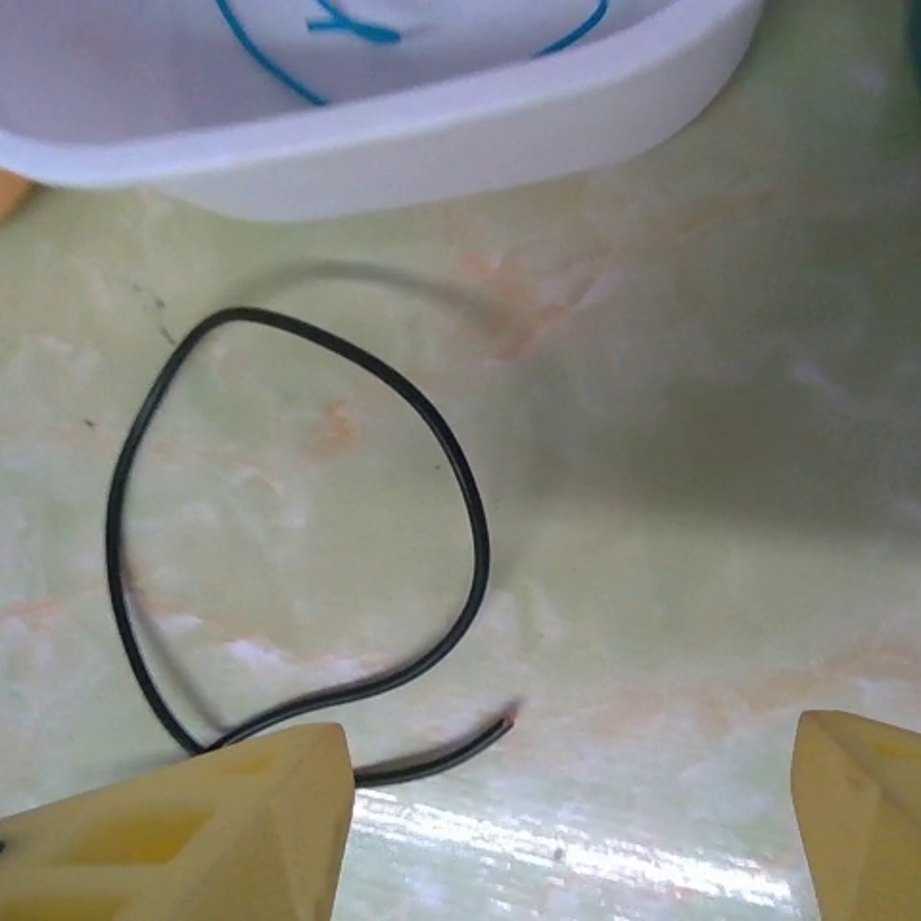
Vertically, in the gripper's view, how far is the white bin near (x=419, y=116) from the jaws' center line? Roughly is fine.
72 millimeters up
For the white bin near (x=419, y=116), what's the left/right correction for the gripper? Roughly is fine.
21 millimeters left
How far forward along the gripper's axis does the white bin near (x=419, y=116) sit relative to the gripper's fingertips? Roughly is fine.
about 45 millimeters
